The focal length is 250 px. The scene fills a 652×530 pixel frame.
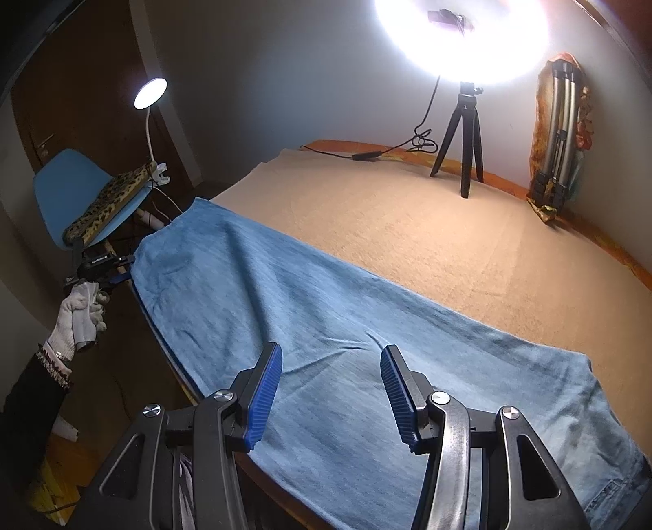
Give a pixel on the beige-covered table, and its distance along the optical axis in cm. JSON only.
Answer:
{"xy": [408, 228], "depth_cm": 31.2}

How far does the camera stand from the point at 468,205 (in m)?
0.334

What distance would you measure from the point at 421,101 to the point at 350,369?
50.6 centimetres

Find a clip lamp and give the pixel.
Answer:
(150, 87)

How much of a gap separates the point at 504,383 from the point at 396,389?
155mm

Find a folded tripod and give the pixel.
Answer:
(558, 133)

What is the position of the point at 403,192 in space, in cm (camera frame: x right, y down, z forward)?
(12.2, -14.0, 36.9)

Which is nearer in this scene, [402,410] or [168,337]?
[402,410]

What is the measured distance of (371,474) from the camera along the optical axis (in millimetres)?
136

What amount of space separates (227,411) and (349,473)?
0.419ft

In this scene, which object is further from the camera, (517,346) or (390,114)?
(390,114)

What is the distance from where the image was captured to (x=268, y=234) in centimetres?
35.4

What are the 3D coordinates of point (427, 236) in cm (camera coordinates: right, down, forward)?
(12.9, -5.6, 29.9)

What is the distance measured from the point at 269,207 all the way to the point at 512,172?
470 millimetres

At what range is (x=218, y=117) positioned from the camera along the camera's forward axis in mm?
854

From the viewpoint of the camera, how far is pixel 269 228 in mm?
362

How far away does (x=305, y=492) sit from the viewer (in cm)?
13.1

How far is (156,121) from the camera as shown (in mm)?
1053

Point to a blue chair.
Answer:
[68,191]

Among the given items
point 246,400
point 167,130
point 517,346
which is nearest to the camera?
point 246,400

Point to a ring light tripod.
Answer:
[466, 149]

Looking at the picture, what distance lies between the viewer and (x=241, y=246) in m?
0.337
